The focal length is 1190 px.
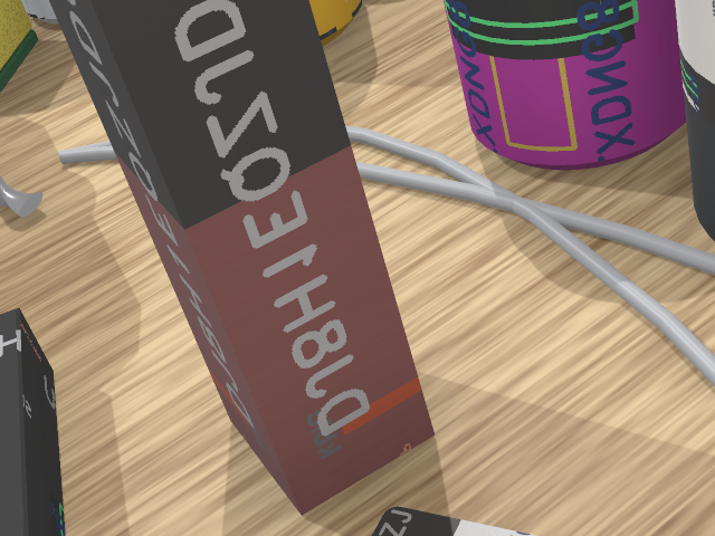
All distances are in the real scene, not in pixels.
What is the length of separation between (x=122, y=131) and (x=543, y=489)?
0.123 m

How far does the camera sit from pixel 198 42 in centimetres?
21.6

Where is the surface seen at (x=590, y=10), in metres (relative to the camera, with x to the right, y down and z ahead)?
(0.065, -0.072, 0.329)

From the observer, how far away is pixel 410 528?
10.63 inches

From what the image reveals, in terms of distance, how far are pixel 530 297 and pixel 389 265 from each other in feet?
0.157

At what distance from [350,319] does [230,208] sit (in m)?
0.043

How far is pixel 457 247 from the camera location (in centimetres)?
35.1

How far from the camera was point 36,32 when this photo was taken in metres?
0.567

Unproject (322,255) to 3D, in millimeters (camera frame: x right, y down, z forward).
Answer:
(-7, -3, 250)

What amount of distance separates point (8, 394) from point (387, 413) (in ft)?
0.325

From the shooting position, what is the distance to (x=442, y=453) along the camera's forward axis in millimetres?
287

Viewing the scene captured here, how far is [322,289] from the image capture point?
0.835 feet

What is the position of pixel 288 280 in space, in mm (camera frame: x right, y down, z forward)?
(-14, 3, 249)

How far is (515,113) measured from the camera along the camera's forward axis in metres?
0.357

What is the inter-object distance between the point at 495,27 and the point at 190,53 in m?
0.147

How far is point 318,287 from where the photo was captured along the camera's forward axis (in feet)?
0.833

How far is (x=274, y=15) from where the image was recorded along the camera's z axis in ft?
0.724

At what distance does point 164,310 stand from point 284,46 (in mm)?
155
